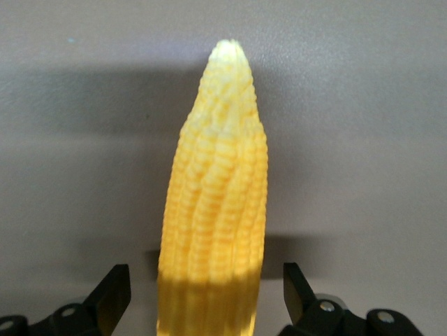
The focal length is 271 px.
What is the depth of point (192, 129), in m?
0.111
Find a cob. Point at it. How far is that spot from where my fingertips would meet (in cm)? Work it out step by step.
Where the fingertips would meet: pixel (207, 267), depth: about 16.4 cm
Cob: pixel (216, 189), depth: about 10.8 cm
Ahead = object depth - fingertip depth = 10.8 - 16.4 = -5.6 cm
Right of the fingertips: about 0.7 cm
Down from the fingertips: about -5.2 cm
Distance = sqrt(ahead^2 + right^2 + down^2) = sqrt((-5.6)^2 + 0.7^2 + (-5.2)^2) = 7.7 cm
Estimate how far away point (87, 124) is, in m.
0.140
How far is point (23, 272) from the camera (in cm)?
16.8
